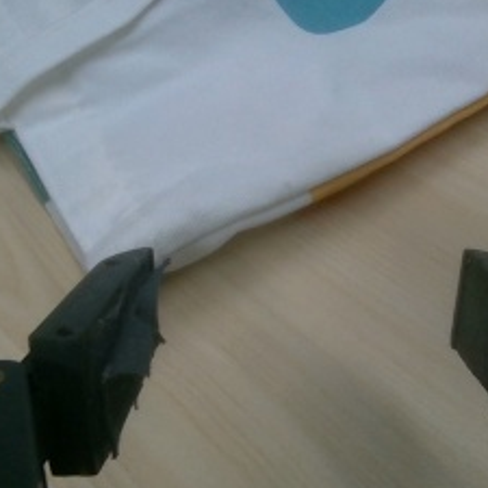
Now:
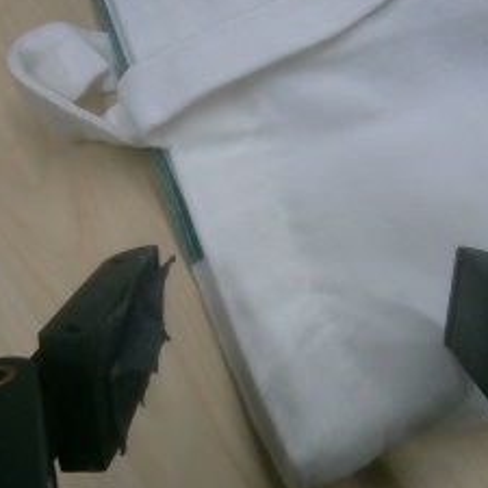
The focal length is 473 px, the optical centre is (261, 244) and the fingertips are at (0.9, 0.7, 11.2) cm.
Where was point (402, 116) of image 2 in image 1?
[190, 69]
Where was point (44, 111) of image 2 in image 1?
out of view
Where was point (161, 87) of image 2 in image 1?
out of view
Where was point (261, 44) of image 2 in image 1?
[71, 41]
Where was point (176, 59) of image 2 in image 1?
[8, 63]
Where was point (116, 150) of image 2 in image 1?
out of view
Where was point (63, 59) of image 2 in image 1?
out of view
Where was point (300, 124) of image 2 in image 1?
[113, 91]
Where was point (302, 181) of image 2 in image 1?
[118, 127]
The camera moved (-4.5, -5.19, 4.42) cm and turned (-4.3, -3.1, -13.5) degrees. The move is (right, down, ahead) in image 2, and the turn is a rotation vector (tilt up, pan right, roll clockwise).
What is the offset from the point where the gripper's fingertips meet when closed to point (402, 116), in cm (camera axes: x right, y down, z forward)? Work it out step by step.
Same point in image 1: (190, 69)
Lens distortion: small
With the camera's turn undone = (190, 69) rotated by (4.3, 3.1, 13.5) degrees = (262, 19)
Shift in x = 262 − 402 = -140 px
Pixels from centre = 262 − 261 = 1 px
Depth = (focal length × move right − pixels from centre × move ahead) ÷ shift = (473 × (-4.5) − 1 × 4.42) ÷ (-140) = (-2128.5 − 4.42) ÷ (-140) = -2132.92 ÷ (-140) = 15.2 cm
Right of the camera = (x − centre x) × depth ÷ focal length = (402 − 261) × 15.2 ÷ 473 = 4.5 cm
Down from the camera = (y − centre y) × depth ÷ focal length = (116 − 244) × 15.2 ÷ 473 = -4.1 cm
From the fingertips = (right, down, depth) − fingertips = (4.5, -4.1, 15.2) − (0.9, 0.7, 11.2) = (3.6, -4.8, 4.0) cm
If I closed now, would that point be between the fingertips? no
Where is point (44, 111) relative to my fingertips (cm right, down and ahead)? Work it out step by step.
Same point in image 1: out of view, so can't triangulate
Depth ≈ 14.6 cm
Right of the camera = (x − centre x) × depth ÷ focal length = (44 − 261) × 14.6 ÷ 473 = -6.7 cm
Down from the camera = (y − centre y) × depth ÷ focal length = (111 − 244) × 14.6 ÷ 473 = -4.1 cm
From the fingertips = (right, down, depth) − fingertips = (-6.7, -4.1, 14.6) − (0.9, 0.7, 11.2) = (-7.6, -4.8, 3.4) cm
If I closed now, would that point be between the fingertips? no
